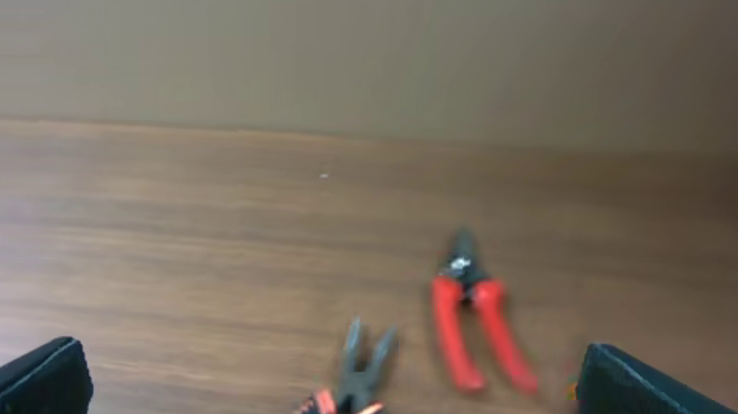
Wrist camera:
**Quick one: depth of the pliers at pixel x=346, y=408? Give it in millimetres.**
302

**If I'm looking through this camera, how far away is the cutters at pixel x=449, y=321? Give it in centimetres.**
34.6

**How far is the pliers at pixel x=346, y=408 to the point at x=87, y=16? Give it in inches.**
21.5

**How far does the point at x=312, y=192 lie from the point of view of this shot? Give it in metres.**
0.512

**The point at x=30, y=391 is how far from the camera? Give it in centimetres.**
7.5

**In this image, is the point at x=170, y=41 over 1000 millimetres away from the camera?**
no

